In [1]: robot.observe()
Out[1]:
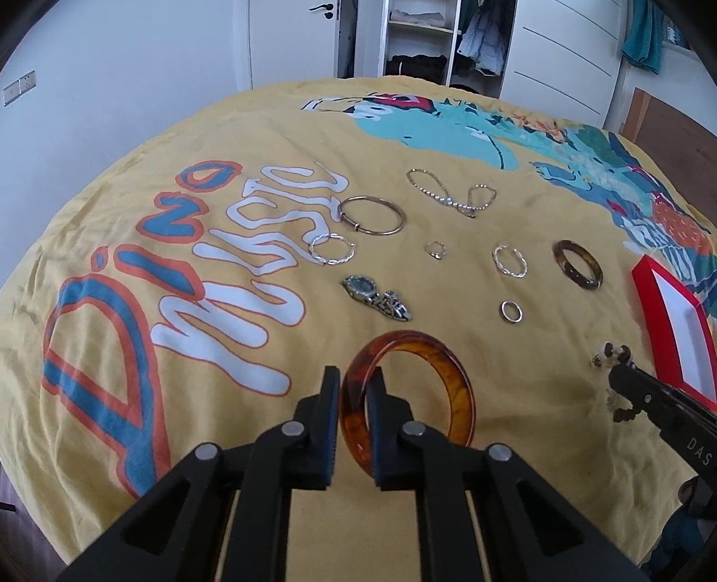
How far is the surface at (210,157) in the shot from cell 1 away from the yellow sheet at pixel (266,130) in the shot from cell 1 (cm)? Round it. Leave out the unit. 12
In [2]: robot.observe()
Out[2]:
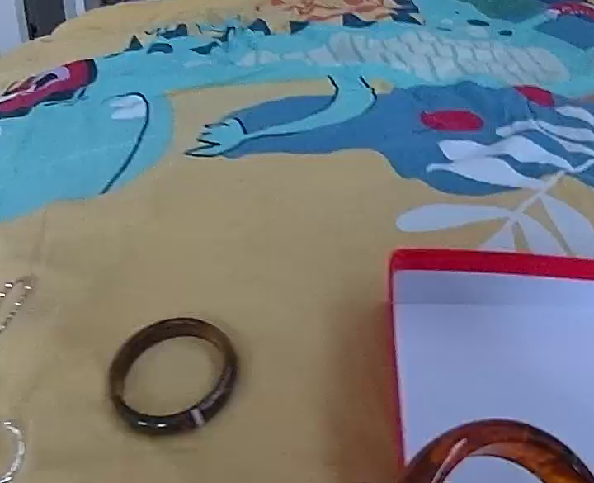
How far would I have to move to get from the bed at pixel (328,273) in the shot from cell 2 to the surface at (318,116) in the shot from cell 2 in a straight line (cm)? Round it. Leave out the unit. 23
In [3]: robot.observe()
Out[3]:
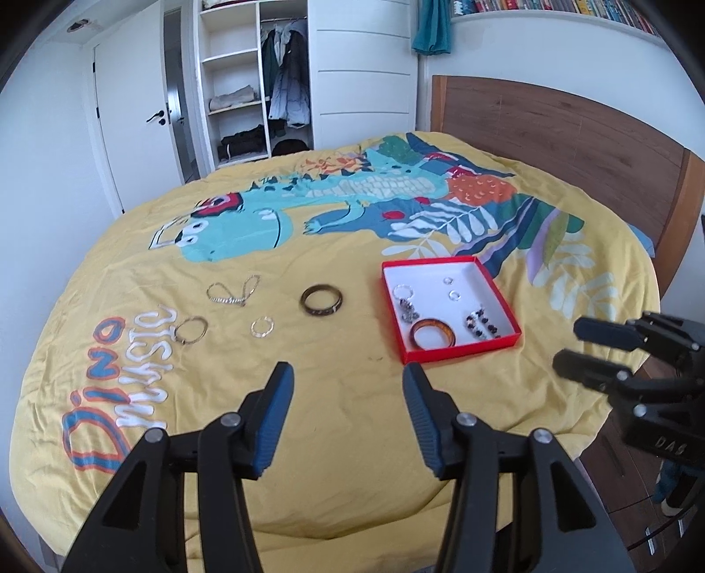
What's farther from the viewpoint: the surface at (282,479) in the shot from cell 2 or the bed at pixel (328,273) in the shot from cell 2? bed at pixel (328,273) in the shot from cell 2
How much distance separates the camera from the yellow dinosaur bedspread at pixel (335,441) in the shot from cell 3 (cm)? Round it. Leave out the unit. 30
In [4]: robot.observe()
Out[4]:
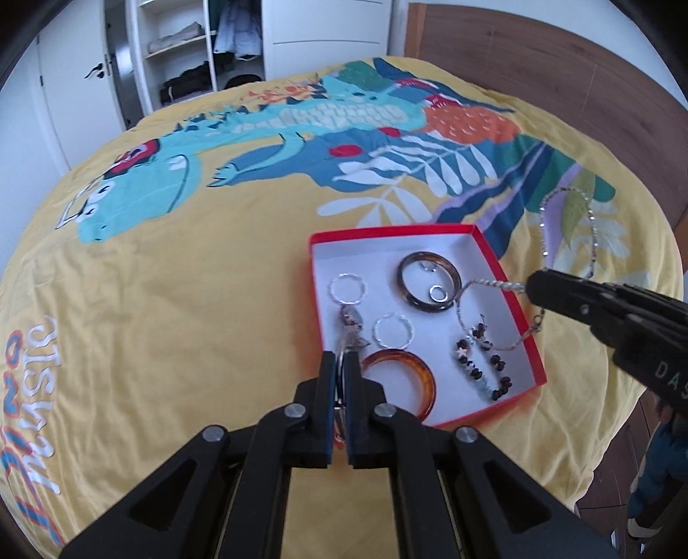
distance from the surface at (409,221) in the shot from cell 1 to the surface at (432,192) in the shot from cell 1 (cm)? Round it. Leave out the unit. 7
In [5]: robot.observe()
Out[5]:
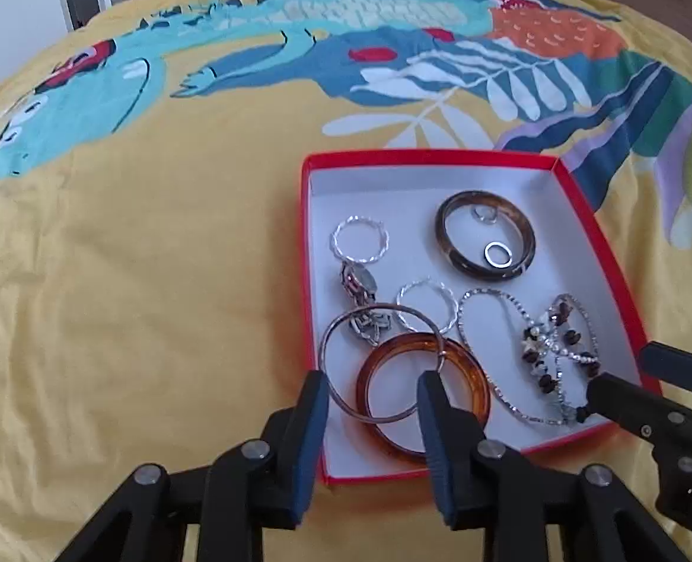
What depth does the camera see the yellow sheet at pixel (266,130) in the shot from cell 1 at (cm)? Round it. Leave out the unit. 42
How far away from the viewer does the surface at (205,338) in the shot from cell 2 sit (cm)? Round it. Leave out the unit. 28
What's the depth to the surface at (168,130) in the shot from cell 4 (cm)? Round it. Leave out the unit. 57
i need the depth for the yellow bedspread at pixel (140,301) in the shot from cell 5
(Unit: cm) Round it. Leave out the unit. 22
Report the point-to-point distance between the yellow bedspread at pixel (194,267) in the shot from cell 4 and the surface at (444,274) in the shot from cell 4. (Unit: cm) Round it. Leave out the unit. 30
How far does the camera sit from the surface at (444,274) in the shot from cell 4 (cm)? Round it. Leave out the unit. 29
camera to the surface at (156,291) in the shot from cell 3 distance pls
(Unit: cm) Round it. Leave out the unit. 50
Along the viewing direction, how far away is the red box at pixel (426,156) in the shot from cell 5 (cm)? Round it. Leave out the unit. 25
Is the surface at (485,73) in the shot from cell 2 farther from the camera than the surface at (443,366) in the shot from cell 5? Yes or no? Yes
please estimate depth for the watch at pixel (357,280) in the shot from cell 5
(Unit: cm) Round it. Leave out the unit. 23
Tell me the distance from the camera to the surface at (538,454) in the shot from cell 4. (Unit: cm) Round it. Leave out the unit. 17
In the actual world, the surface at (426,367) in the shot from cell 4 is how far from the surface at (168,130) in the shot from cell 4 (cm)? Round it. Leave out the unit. 90
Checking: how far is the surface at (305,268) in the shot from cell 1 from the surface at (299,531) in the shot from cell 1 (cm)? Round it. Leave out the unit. 18
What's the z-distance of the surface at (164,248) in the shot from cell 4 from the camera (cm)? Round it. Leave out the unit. 30
